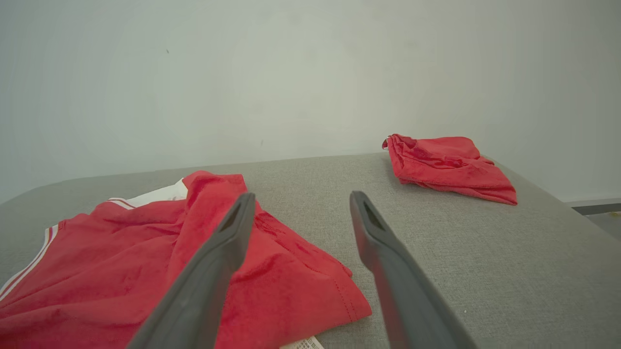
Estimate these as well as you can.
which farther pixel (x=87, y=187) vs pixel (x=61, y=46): Pixel (x=61, y=46).
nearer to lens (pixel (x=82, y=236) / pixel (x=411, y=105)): Pixel (x=82, y=236).
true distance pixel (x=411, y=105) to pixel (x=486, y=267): 48.8 centimetres.
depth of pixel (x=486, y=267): 22.7 centimetres.
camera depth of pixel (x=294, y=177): 40.9 centimetres.
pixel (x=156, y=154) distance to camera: 68.2 centimetres.
